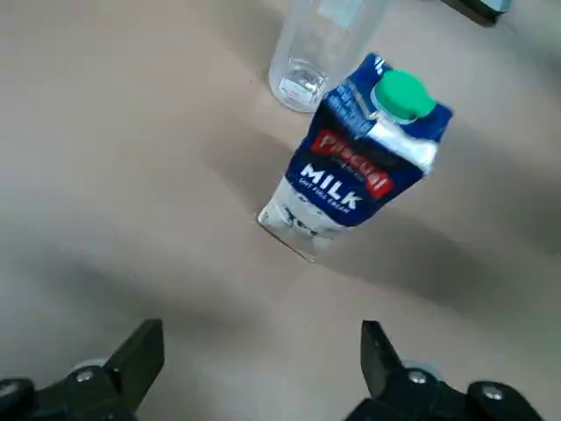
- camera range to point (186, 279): 32.0 centimetres.
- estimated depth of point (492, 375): 36.7 centimetres.
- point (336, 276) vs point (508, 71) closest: Point (336, 276).
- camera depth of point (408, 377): 9.6 centimetres.
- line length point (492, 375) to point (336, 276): 20.5 centimetres.
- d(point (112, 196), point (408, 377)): 31.3 centimetres.
